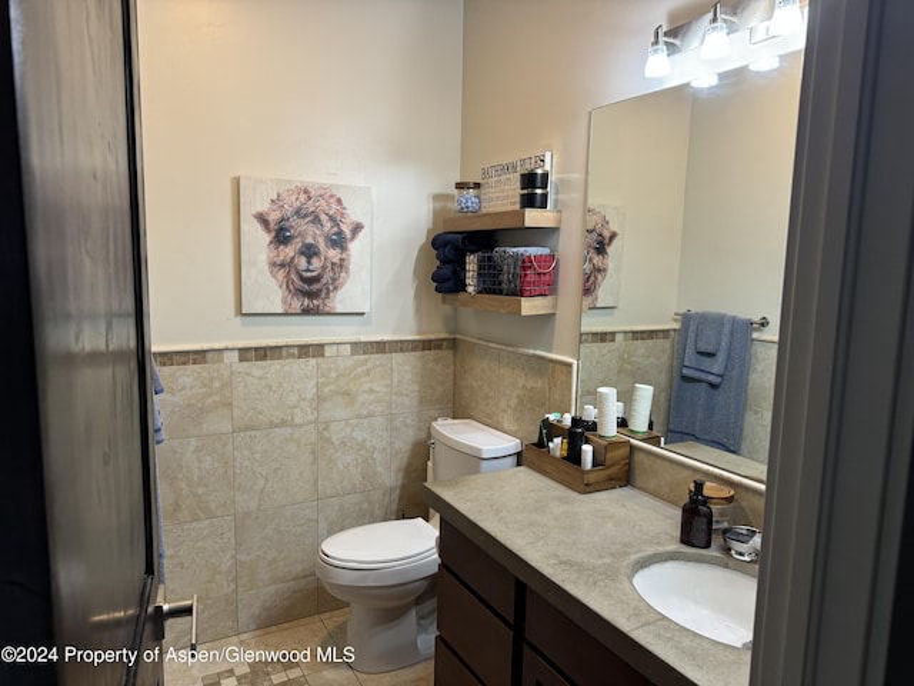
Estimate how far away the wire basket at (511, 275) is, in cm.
226.2
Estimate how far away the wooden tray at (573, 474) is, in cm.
189.6
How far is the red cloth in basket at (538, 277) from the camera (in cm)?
222.7
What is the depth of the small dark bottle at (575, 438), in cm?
193.9
